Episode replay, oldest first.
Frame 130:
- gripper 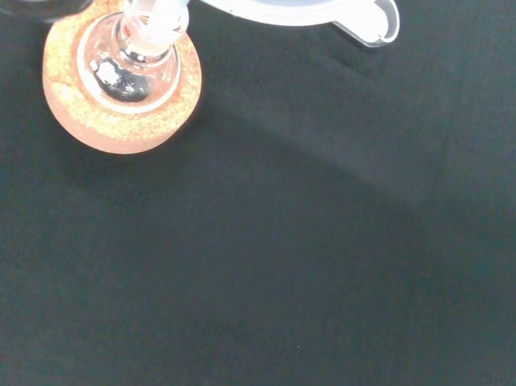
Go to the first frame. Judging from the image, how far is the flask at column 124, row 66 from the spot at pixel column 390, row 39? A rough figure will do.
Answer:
20 cm
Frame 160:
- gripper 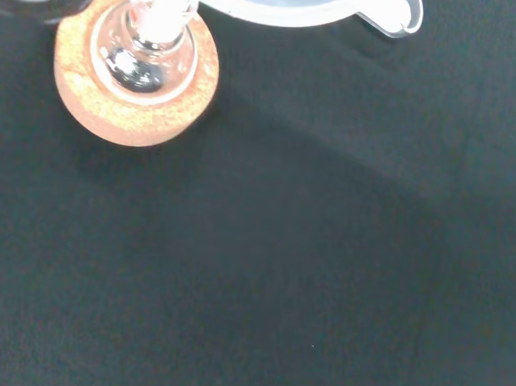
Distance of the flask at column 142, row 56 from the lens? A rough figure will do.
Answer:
24 cm
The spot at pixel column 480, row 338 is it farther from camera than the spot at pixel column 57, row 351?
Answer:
Yep
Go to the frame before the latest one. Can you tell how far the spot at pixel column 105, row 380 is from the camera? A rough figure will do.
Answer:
26 cm
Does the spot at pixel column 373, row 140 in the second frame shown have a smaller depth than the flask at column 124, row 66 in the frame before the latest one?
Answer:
Nope
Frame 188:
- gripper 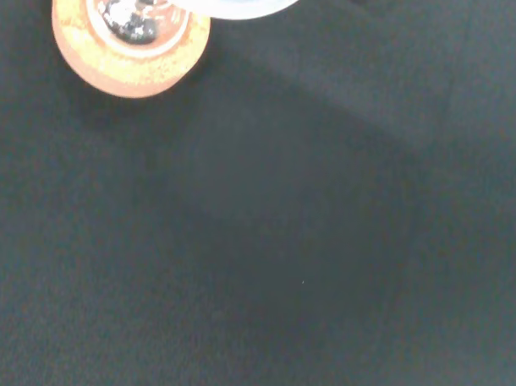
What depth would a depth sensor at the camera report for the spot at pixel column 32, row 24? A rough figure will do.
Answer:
27 cm
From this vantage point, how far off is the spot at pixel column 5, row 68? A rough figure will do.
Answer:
27 cm
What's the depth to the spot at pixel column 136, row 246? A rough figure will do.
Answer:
29 cm
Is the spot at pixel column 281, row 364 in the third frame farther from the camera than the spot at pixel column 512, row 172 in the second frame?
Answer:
Nope
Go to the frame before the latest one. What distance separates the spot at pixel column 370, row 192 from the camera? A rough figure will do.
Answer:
33 cm
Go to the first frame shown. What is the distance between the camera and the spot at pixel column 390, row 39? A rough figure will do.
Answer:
36 cm
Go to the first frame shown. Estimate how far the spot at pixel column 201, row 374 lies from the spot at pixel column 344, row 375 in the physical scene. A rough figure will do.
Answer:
9 cm
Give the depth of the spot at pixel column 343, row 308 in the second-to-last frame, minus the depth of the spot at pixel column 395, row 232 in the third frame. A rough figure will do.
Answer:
-5 cm
